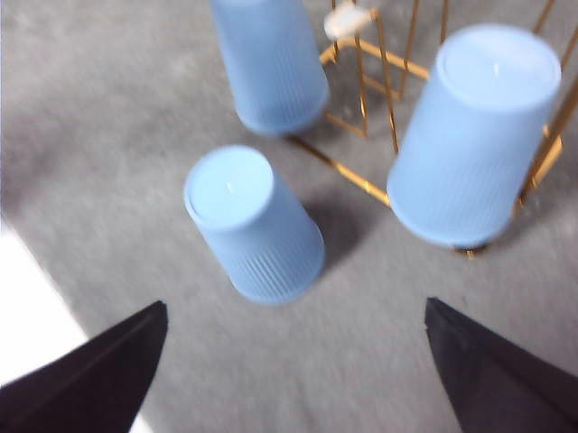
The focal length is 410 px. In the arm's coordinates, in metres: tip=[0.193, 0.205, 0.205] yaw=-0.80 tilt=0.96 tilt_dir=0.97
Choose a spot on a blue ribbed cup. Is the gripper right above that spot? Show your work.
Blue ribbed cup: pixel (254, 223)
Where the gripper would land: (364, 400)
Error right in the image ≈ -0.045 m
Error up in the image ≈ 0.080 m
Image right, in the arm's axes = (cos(yaw), sin(yaw)) = (cos(-0.80), sin(-0.80)) = (0.697, -0.717)
Image up, in the arm's axes = (-sin(yaw), cos(yaw)) = (0.717, 0.697)
Move = error right × image right + error up × image up = -0.045 × (0.697, -0.717) + 0.080 × (0.717, 0.697) = (0.026, 0.088) m
New position = tip + move = (0.193, 0.205) + (0.026, 0.088) = (0.219, 0.293) m
Length of the move = √(0.026² + 0.088²) = 0.092 m
Lined up (within 0.02 m)? 0.092 ≥ 0.02, so no
